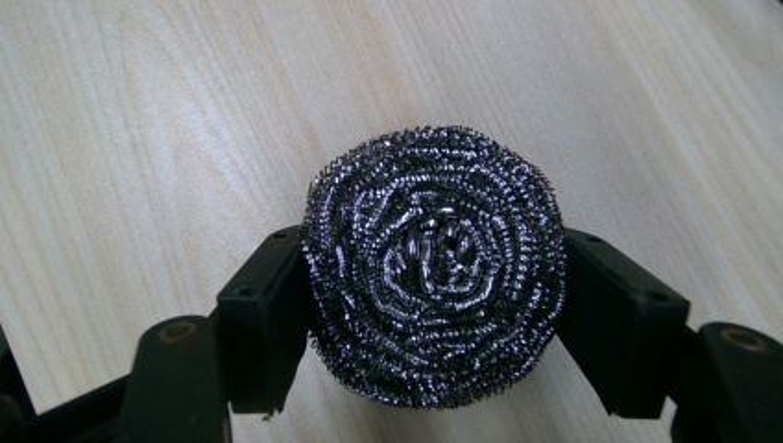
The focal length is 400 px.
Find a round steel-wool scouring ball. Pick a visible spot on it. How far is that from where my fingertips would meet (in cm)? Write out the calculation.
Where the fingertips would meet: at (422, 244), depth ~ 11.2 cm
Round steel-wool scouring ball: at (433, 233), depth ~ 7.7 cm
Forward = object depth - fingertip depth = 7.7 - 11.2 = -3.5 cm
Right of the fingertips ~ -0.1 cm
Down from the fingertips ~ -0.4 cm
Total distance = sqrt(forward**2 + right**2 + down**2) = sqrt((-3.5)**2 + (-0.1)**2 + (-0.4)**2) = 3.5 cm
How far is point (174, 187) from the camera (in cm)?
11.7
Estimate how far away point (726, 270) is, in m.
0.11
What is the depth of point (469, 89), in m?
0.12
